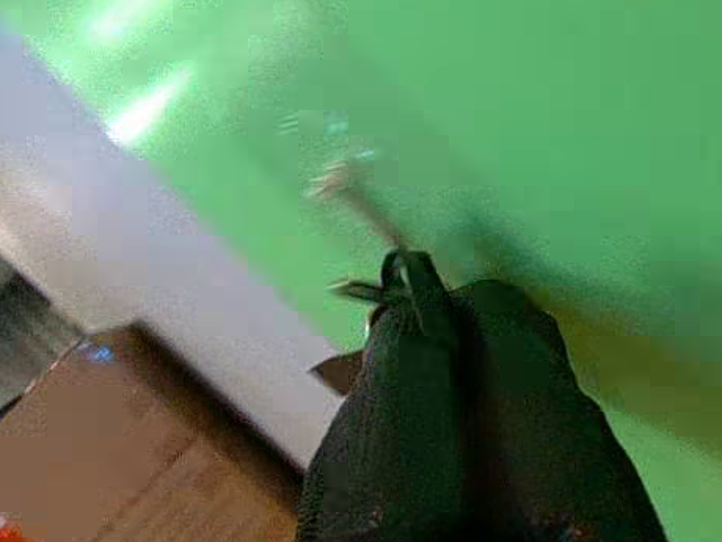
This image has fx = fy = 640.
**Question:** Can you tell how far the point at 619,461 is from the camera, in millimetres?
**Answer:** Along the camera's viewing axis, the point at 619,461 is 64 mm out.

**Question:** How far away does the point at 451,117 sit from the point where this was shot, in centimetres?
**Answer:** The camera sees the point at 451,117 at a depth of 7.7 cm.

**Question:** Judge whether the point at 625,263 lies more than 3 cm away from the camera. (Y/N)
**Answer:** Y.

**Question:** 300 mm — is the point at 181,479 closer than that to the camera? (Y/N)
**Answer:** N.

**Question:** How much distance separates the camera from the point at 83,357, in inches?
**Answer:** The z-distance from the camera to the point at 83,357 is 22.7 in.

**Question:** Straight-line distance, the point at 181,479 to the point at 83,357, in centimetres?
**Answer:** The actual distance between the point at 181,479 and the point at 83,357 is close to 13.9 cm.

